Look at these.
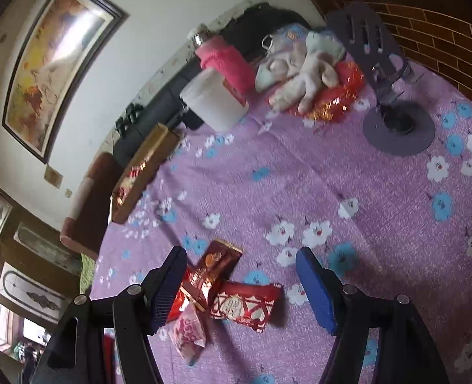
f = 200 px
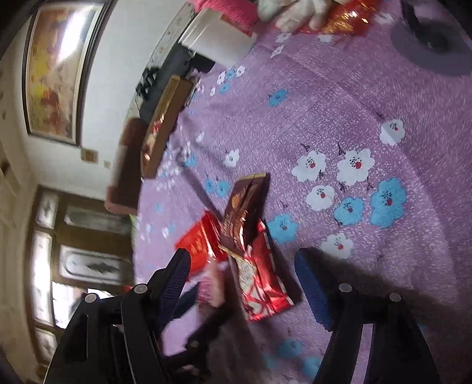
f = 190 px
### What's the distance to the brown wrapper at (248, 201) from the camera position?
16.1 cm

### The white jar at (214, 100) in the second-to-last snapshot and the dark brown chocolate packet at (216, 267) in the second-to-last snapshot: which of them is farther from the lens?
The white jar

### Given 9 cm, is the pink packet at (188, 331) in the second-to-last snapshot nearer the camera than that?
No

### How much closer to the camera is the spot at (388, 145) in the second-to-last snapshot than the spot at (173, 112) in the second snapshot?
28.9 cm

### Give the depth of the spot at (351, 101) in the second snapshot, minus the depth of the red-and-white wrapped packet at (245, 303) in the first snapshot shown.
-4.1 cm

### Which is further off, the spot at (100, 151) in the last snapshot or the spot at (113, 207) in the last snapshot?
The spot at (100, 151) in the last snapshot

